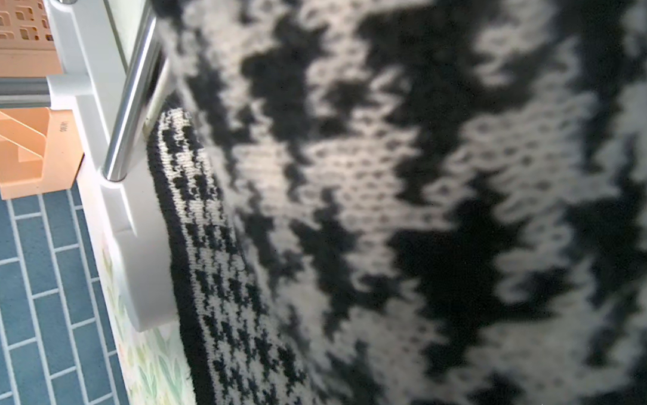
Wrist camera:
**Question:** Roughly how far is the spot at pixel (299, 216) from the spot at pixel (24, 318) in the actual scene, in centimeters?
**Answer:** approximately 79.3 centimeters

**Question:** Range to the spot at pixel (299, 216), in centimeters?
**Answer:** approximately 7.9 centimeters

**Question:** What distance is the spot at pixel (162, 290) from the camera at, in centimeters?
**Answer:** approximately 31.5 centimeters

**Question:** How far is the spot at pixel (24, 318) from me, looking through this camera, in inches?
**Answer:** approximately 27.5 inches

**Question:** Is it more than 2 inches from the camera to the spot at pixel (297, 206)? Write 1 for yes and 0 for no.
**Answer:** 1

